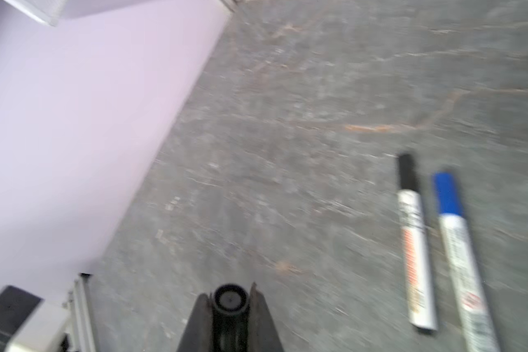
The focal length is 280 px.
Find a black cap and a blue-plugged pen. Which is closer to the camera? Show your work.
Black cap: pixel (408, 181), depth ≈ 25.1 cm
Blue-plugged pen: pixel (471, 303), depth ≈ 19.2 cm
Depths: 19.2 < 25.1
Closer: blue-plugged pen
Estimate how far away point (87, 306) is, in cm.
60.0
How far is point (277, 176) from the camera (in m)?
0.370
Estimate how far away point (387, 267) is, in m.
0.246
